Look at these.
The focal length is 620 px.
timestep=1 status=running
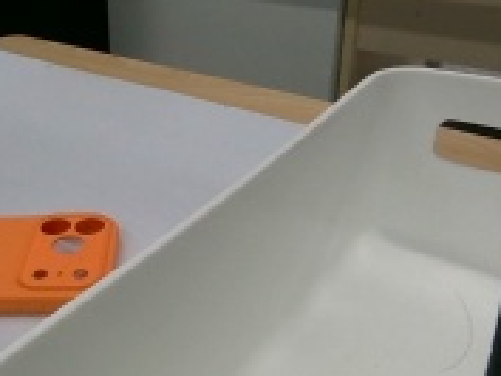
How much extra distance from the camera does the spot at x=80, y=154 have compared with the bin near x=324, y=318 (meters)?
0.145

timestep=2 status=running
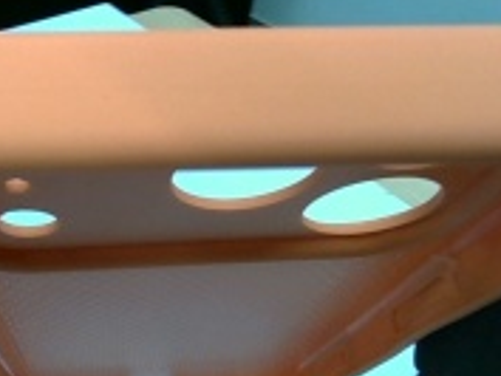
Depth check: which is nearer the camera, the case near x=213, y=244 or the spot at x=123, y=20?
case near x=213, y=244

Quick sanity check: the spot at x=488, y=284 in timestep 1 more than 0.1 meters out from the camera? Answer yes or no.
yes

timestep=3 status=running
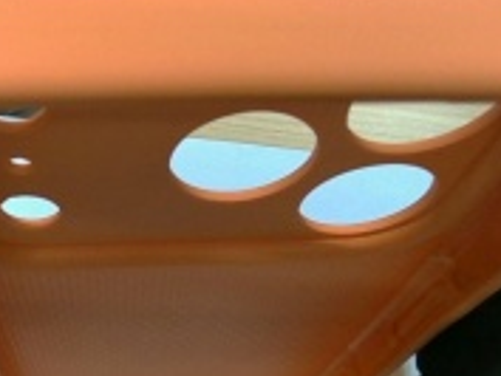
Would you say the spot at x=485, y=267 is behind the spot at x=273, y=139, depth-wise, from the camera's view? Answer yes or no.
no

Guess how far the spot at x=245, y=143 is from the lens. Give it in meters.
0.271

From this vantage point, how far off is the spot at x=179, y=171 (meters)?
0.253

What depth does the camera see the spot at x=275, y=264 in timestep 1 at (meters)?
0.257

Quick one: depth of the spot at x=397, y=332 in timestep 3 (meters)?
0.093

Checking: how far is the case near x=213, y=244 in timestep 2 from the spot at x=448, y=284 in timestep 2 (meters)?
0.031

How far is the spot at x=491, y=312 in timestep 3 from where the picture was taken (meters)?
0.087

